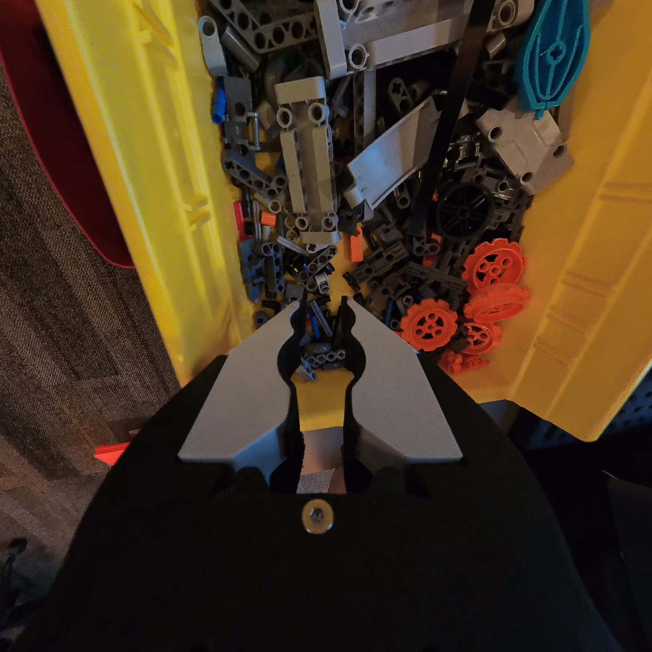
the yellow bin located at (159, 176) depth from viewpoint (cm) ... 7.7
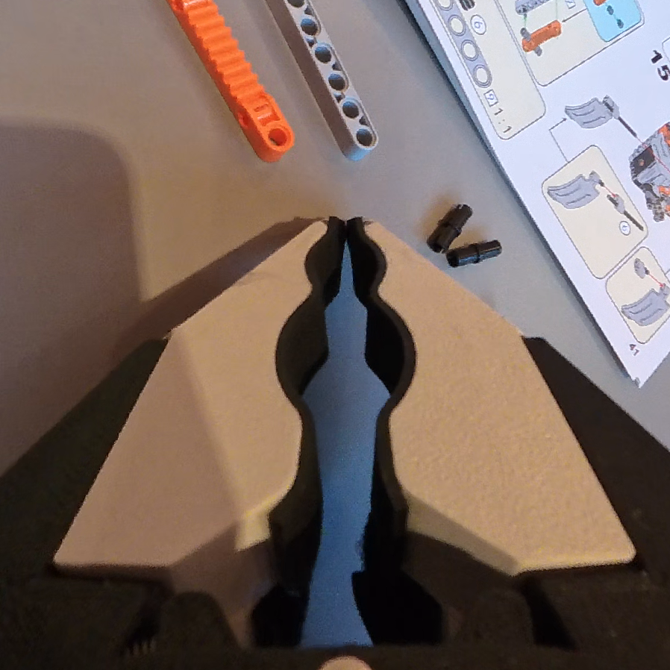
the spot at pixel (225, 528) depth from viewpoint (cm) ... 7.1
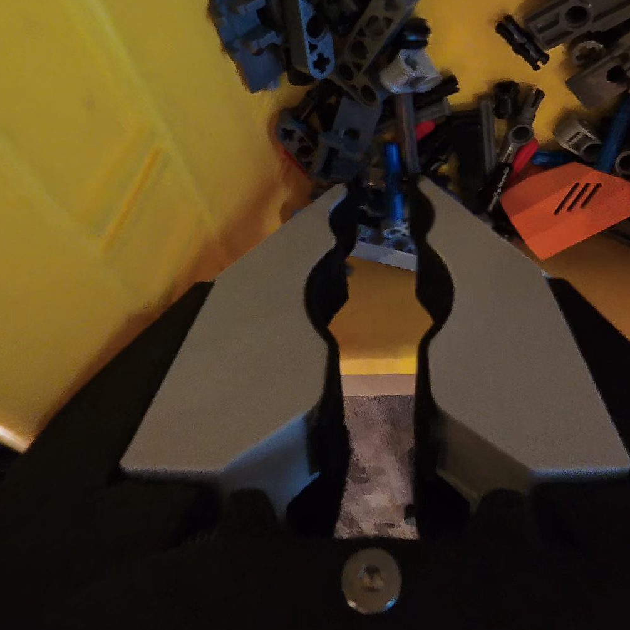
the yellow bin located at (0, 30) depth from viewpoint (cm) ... 6.3
